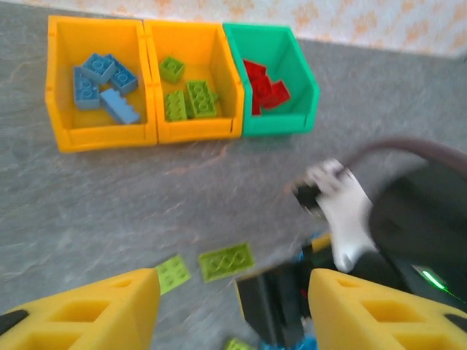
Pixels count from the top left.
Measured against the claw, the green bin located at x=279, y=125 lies right.
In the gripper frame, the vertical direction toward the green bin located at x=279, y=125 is down.
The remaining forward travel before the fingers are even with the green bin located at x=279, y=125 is 0.358 metres.
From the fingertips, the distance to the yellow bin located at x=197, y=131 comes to 0.324 metres.
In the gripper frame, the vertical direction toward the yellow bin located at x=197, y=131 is down.
